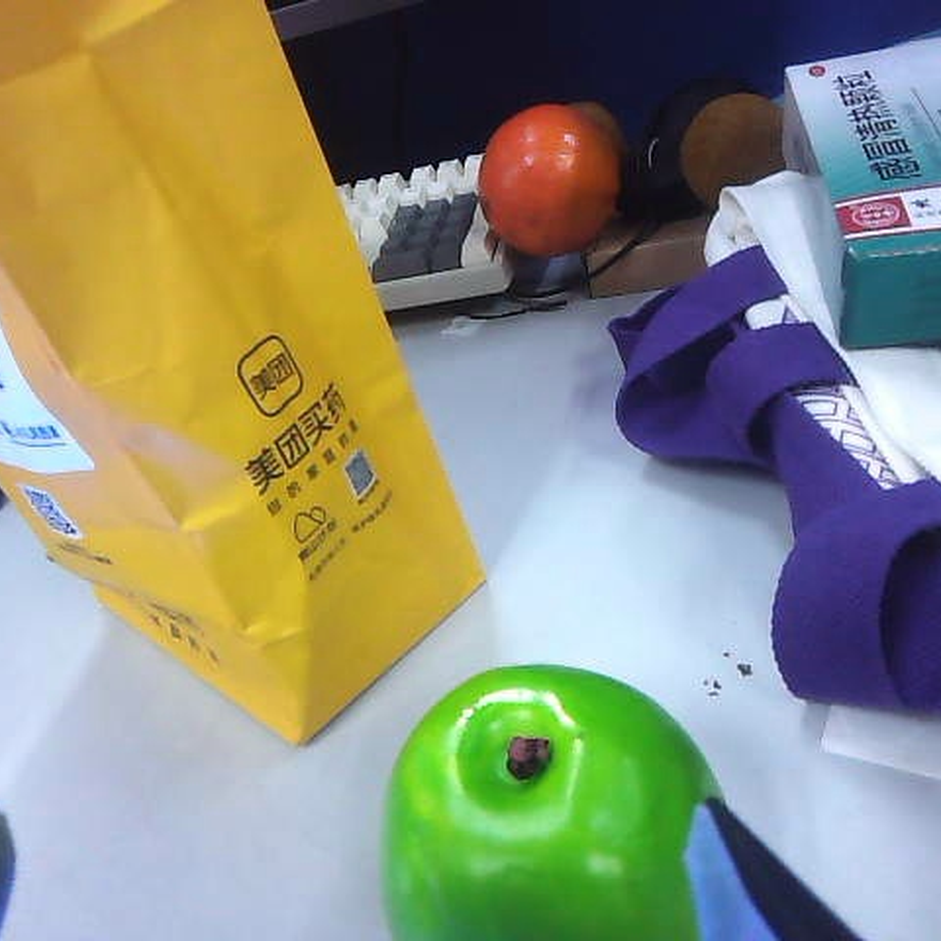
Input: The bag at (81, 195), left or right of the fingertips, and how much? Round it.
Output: Measured left/right from the fingertips, the bag at (81, 195) sits 8 centimetres left.
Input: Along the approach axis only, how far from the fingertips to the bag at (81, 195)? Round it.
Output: Looking down the gripper's axis, the fingertips are behind the bag at (81, 195) by 14 centimetres.
